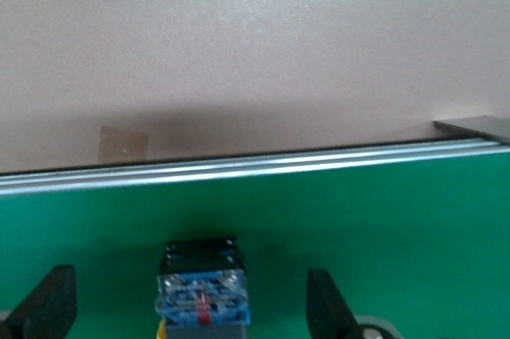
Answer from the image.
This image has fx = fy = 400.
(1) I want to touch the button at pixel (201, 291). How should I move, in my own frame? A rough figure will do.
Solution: Right: 0 cm, down: 0 cm and back: 1 cm
